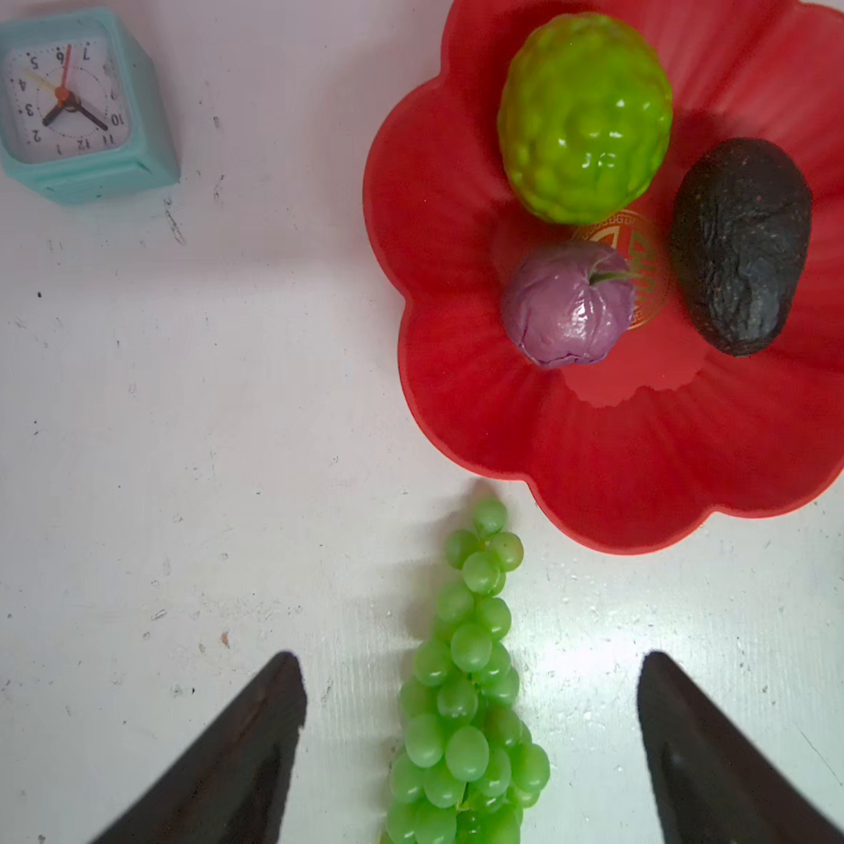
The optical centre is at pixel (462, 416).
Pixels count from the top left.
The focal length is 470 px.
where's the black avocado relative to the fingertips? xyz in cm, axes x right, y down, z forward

(11.9, -12.4, 11.0)

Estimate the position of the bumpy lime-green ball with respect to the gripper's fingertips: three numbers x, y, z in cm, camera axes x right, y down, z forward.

(4.6, -16.1, 8.9)

